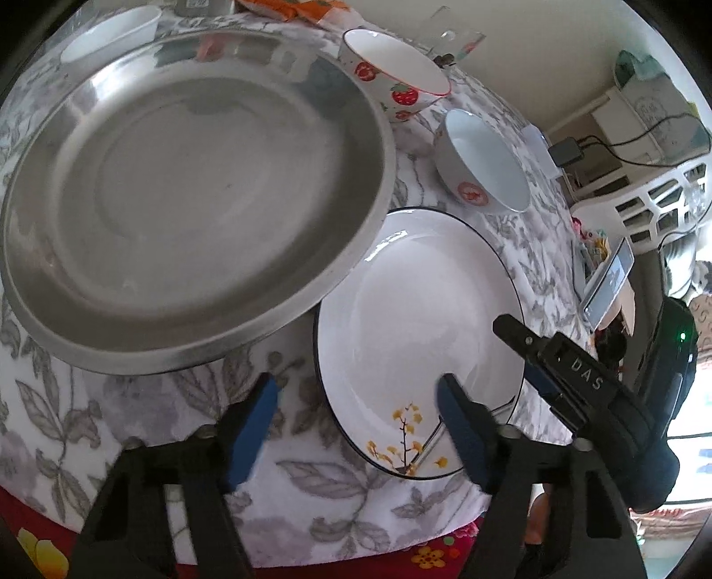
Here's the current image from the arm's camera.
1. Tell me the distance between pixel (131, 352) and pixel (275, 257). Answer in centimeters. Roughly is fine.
That's roughly 8 cm.
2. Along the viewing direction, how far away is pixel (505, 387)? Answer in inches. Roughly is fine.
Depth: 8 in.
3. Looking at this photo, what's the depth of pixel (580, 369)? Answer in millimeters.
Depth: 100 mm.
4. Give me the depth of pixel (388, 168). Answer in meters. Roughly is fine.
Its depth is about 0.12 m.
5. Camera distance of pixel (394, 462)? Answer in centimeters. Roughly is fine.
It's roughly 14 cm from the lens.
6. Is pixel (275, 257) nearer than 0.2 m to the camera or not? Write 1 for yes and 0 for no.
1
